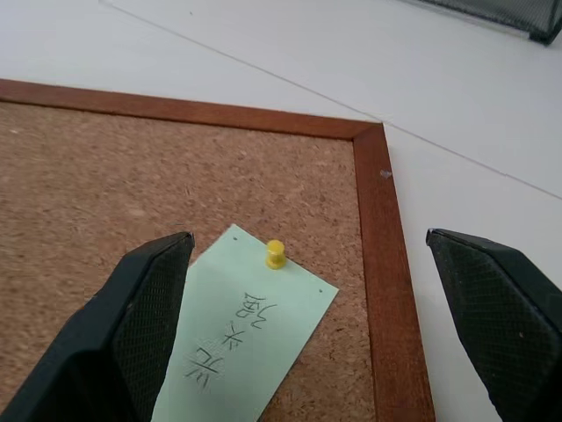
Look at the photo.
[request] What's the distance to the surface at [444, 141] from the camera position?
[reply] 208 millimeters
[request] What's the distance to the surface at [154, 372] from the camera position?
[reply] 73 millimeters
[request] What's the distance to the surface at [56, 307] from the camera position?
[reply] 115 millimeters
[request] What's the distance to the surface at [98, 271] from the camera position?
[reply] 124 millimeters
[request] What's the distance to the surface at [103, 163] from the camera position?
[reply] 158 millimeters
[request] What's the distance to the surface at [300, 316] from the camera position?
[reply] 120 millimeters
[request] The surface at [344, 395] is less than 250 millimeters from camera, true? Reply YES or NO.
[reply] YES
